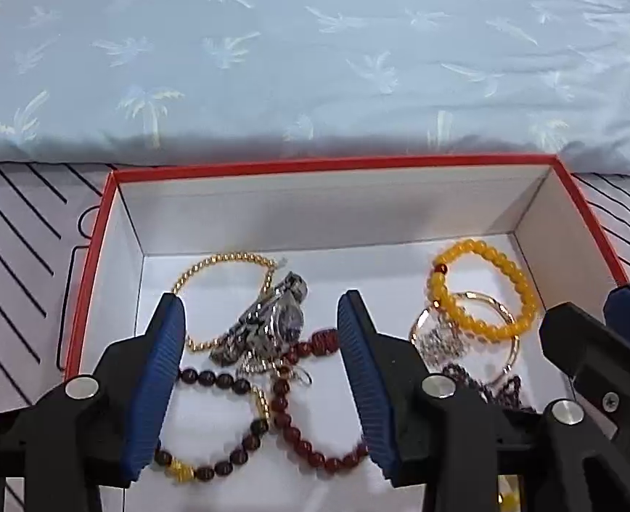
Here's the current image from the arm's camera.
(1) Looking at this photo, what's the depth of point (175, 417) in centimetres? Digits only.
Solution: 18.3
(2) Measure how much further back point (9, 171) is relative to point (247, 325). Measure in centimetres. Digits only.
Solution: 4.7
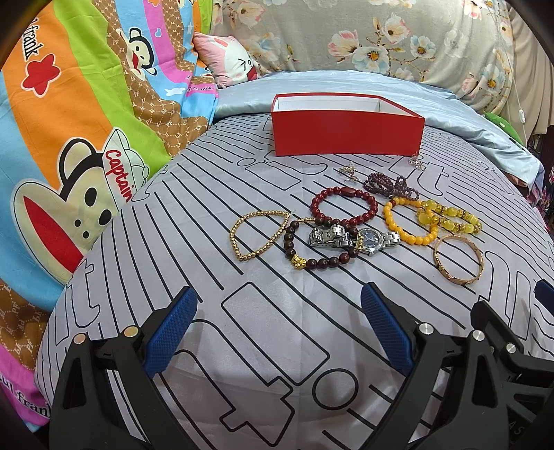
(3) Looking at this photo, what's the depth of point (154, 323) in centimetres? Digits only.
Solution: 7.4
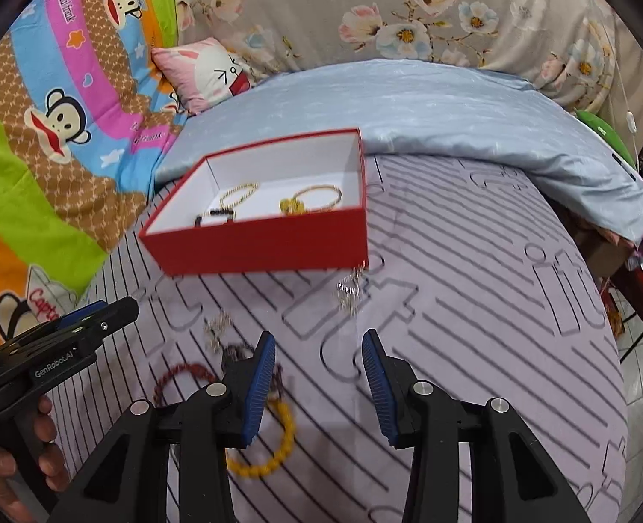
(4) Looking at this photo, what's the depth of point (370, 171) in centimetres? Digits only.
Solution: 34.3
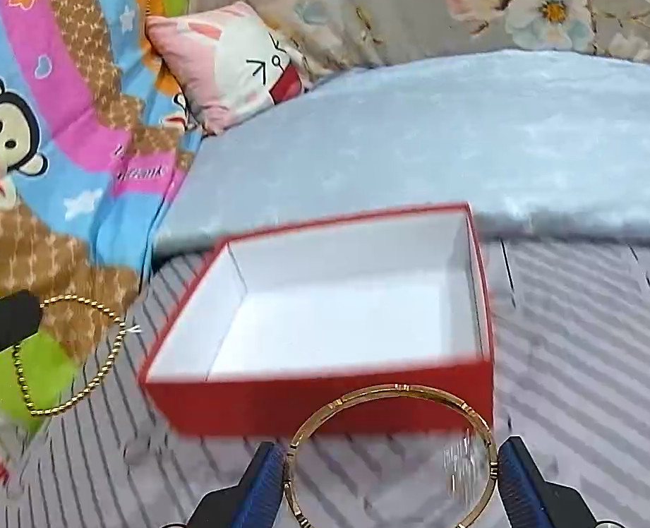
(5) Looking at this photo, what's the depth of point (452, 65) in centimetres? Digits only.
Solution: 97.5
